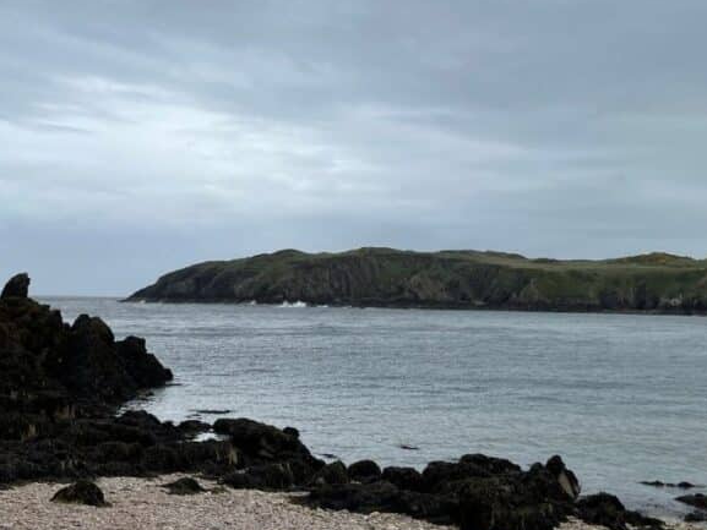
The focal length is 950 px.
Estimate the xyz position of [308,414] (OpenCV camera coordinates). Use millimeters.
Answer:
(-1882, 6165, 39710)

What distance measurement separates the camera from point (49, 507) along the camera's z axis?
59.1 feet

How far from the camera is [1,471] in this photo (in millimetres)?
21467

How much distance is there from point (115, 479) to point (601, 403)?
2725 centimetres

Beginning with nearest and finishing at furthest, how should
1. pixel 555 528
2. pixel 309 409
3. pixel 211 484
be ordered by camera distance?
pixel 555 528 < pixel 211 484 < pixel 309 409

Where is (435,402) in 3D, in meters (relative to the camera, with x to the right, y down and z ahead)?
(3.77, 6.32, 44.48)

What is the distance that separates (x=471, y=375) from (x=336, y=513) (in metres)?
38.9

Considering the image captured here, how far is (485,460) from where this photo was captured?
82.5 feet

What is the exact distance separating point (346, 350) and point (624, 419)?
42.6 meters

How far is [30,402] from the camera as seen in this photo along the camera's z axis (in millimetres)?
35419

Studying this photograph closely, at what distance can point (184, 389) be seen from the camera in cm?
4987

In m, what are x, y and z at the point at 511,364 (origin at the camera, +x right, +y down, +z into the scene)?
(11.04, 6.94, 67.52)

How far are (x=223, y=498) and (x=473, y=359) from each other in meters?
52.2

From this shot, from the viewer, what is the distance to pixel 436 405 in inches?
1696

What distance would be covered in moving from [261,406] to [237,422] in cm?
1423

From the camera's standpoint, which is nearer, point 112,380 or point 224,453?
point 224,453

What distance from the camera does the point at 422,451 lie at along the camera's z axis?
3079 centimetres

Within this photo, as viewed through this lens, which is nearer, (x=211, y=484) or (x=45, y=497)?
(x=45, y=497)

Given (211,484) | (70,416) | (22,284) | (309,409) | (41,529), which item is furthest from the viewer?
(22,284)

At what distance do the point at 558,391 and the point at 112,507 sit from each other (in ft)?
114

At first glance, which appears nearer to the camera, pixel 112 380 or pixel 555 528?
pixel 555 528

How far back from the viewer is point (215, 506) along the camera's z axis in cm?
1985

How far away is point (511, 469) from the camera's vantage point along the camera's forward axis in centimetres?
2522
